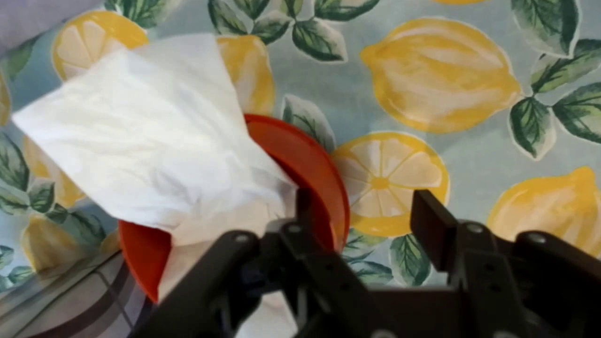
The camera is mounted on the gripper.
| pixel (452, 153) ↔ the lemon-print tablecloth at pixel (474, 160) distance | 1.3 cm |
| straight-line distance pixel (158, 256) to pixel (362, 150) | 14.0 cm |
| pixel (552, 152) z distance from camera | 19.6 cm |
